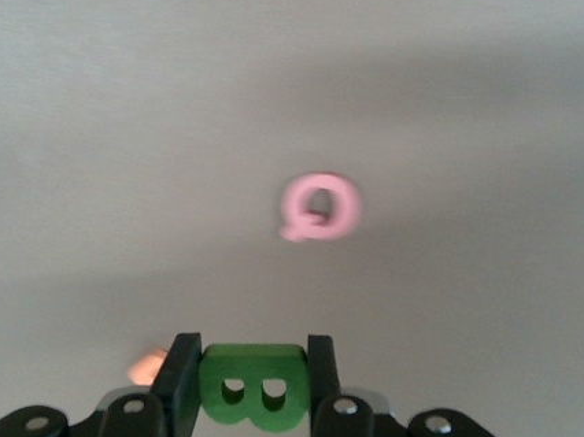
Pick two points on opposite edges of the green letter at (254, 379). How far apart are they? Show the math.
Real size ≈ 2.3 cm
Endpoints: (254, 344), (254, 425)
Apparent size = 425 − 344 = 81 px
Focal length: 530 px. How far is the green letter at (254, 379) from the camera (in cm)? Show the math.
Distance = focal length × real size / apparent size = 530 × 2.3 / 81 = 15.0 cm
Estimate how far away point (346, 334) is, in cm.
27.3
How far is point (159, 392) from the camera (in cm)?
12.5
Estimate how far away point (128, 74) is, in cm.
24.2
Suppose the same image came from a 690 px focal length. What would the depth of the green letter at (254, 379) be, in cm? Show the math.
Distance = focal length × real size / apparent size = 690 × 2.3 / 81 = 19.6 cm
